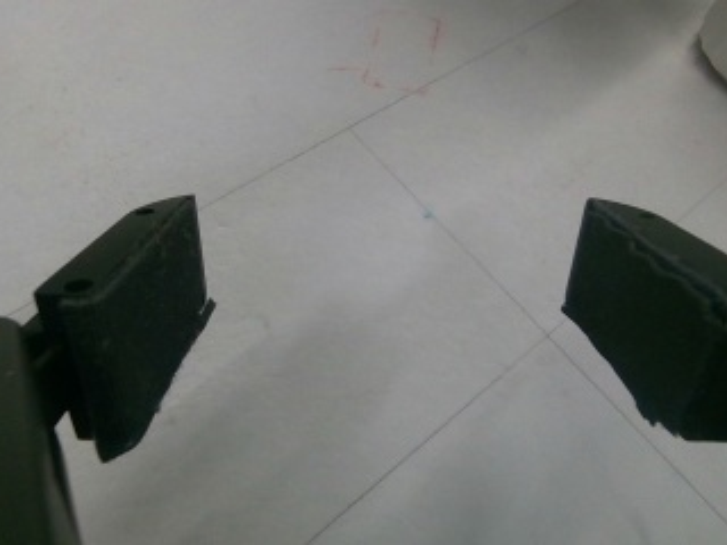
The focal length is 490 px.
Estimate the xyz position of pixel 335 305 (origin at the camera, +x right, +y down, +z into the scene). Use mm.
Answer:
(-8, 9, 140)

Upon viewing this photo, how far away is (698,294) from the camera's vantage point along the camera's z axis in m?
0.072

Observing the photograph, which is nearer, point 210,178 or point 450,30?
point 210,178

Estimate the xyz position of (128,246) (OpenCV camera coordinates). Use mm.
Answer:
(-38, -4, 79)

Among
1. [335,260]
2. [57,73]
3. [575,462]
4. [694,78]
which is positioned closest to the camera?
[575,462]

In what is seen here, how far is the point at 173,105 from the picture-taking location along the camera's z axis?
0.168 metres

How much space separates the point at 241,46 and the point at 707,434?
18.2 cm

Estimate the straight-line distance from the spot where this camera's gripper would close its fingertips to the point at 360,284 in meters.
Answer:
0.037

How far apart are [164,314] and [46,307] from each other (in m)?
0.020

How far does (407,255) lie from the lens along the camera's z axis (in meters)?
0.149

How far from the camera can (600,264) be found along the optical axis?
9.4 cm

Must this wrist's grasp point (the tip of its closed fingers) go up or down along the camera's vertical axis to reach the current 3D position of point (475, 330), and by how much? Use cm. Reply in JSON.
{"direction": "down", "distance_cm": 2.1}

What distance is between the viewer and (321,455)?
0.397 ft

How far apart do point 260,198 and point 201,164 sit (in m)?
0.024

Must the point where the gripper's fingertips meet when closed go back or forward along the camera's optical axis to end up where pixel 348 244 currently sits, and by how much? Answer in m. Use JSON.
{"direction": "forward", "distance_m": 0.041}

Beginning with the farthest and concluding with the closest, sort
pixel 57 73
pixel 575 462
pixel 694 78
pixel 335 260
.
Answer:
pixel 694 78 > pixel 57 73 > pixel 335 260 > pixel 575 462

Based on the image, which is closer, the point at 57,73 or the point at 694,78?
the point at 57,73

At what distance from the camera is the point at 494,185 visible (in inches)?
6.43

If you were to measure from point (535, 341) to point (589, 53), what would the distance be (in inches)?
5.02

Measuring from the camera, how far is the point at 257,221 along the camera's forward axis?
0.150 meters

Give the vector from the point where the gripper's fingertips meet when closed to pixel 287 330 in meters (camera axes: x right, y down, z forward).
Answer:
(-0.024, 0.020, 0.027)

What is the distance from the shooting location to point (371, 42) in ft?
0.623

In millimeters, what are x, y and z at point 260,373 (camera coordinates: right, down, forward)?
(-27, 26, 129)

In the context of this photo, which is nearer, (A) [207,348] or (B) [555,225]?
(A) [207,348]

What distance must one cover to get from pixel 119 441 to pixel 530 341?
107 millimetres

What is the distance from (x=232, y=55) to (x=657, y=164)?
0.157 m

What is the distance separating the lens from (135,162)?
15.6 centimetres
